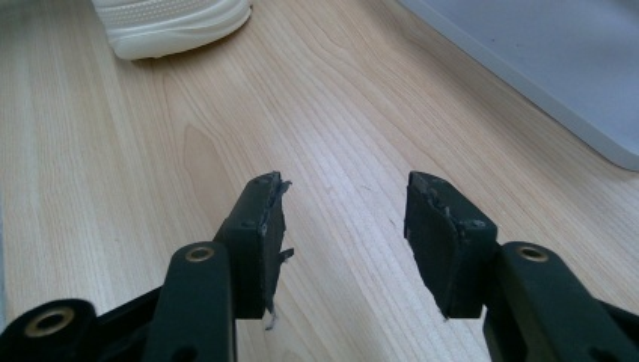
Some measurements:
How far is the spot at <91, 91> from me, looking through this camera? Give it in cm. 25.1 cm.
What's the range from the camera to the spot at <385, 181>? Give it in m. 0.197 m.
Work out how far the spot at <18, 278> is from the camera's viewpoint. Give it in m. 0.185 m.
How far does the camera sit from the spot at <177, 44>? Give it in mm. 248 mm.
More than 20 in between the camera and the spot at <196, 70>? No.
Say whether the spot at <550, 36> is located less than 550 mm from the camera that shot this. Yes.
